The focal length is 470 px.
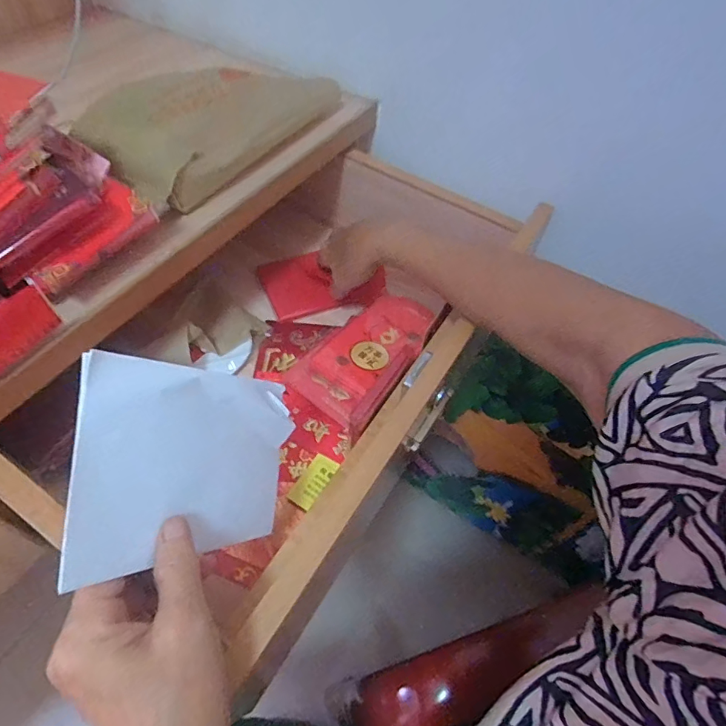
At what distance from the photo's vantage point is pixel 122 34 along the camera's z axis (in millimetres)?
627

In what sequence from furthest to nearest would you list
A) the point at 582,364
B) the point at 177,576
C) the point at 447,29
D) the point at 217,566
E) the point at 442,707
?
the point at 447,29 > the point at 442,707 > the point at 217,566 > the point at 582,364 > the point at 177,576

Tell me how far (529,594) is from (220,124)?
111.1 centimetres

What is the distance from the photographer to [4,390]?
297mm

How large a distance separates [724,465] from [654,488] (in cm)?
3.7

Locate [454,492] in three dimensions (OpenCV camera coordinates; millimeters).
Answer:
(205, 291, 1040)

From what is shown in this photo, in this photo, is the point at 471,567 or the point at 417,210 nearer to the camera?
the point at 417,210

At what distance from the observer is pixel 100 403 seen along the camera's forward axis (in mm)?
215

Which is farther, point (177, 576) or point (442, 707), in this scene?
point (442, 707)

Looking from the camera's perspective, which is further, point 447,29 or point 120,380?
point 447,29

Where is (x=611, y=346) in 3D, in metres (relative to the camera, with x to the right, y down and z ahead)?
(0.160, -0.011, 0.299)

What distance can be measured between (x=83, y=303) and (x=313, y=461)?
8.96 inches

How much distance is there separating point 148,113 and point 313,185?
0.22m

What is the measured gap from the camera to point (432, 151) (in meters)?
0.61

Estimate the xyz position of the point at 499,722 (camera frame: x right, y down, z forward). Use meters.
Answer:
(0.077, 0.203, 0.263)

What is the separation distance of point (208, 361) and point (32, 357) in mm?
177

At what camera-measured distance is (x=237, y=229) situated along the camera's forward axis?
0.42 metres

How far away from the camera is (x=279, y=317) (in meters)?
0.53

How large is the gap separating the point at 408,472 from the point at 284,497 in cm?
73.8

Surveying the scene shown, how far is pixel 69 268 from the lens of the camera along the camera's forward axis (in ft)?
1.03

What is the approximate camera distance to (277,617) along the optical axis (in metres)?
0.26

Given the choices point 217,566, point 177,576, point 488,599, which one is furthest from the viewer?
point 488,599

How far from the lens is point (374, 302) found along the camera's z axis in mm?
545
